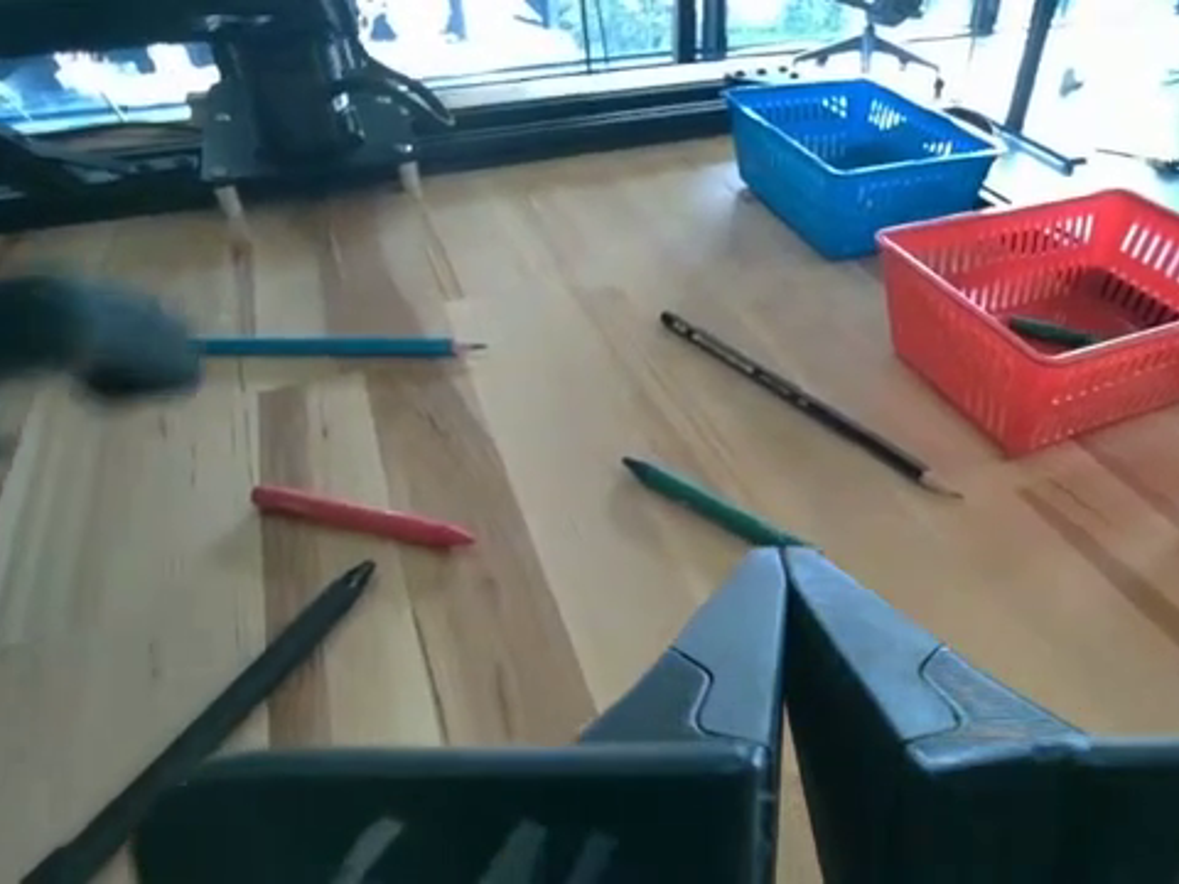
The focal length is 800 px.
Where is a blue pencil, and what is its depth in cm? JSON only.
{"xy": [332, 349], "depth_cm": 36.9}
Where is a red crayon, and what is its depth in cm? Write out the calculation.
Location: (364, 514)
Edge pixels: (251, 495), (472, 542)
Span in the image = sqrt((472 - 251)^2 + (542 - 495)^2) = 226 px
True span ≈ 8.5 cm
Depth = focal length * true span / span in the image = 800 * 8.5 / 226 = 30.1 cm
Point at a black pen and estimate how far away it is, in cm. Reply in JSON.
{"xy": [222, 713], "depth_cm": 22.6}
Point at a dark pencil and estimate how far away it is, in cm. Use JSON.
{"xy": [792, 396], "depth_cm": 35.1}
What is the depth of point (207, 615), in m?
0.255
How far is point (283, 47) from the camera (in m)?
0.468
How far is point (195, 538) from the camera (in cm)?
28.0
